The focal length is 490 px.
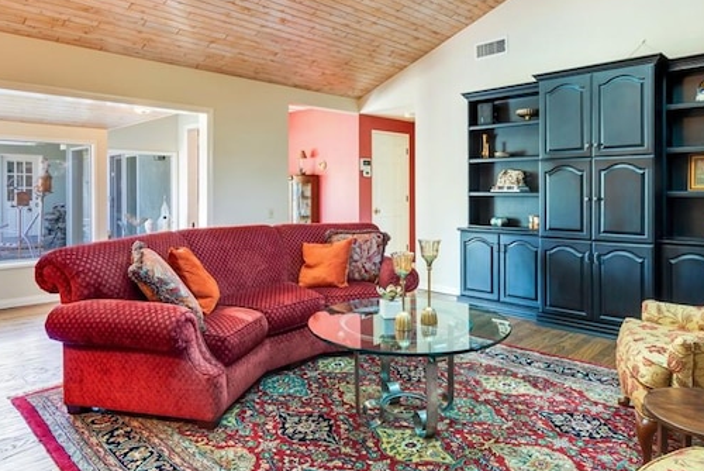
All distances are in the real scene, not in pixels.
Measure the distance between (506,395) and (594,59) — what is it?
3473mm

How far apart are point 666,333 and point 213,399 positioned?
2.37 metres

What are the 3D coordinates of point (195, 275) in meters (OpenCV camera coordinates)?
(-1.00, 0.25, 3.15)

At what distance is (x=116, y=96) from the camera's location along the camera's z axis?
456cm

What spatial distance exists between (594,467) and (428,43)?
194 inches

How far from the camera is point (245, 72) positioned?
5453 mm

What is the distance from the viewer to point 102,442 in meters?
2.42

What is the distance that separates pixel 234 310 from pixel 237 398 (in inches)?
21.1

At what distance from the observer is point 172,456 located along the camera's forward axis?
2284 millimetres

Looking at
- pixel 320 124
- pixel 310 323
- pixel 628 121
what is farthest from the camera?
pixel 320 124

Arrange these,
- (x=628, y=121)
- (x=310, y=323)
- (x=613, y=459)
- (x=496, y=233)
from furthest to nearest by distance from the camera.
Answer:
(x=496, y=233)
(x=628, y=121)
(x=310, y=323)
(x=613, y=459)

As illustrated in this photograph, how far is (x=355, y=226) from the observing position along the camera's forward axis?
4.49 m

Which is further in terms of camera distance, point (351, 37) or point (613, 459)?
point (351, 37)

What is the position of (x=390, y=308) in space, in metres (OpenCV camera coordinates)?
(0.23, 0.42, 2.83)

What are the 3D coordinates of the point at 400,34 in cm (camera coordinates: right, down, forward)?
(56, -229, 544)

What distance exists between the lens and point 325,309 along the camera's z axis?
331 centimetres

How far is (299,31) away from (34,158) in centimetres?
358

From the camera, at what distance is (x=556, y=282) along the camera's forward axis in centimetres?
450

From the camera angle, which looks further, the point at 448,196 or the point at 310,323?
the point at 448,196

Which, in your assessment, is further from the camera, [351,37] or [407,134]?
[407,134]

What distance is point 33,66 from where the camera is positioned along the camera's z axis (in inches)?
161

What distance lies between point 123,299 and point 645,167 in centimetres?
399

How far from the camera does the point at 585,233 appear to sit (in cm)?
431
